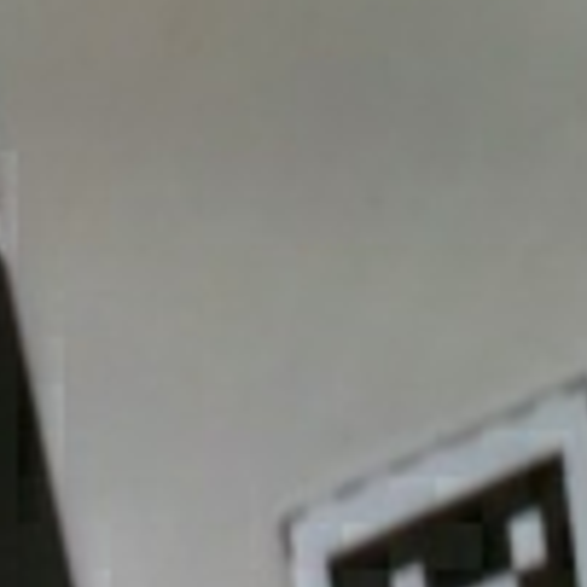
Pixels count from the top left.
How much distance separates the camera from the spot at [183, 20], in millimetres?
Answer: around 71 mm
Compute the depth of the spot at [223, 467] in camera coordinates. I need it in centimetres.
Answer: around 7.6 cm
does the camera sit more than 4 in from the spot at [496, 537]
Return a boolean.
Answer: false
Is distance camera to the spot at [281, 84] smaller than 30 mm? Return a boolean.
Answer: false
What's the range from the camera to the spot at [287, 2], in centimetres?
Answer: around 7.0 cm
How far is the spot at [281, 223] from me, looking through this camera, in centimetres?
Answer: around 7.3 cm
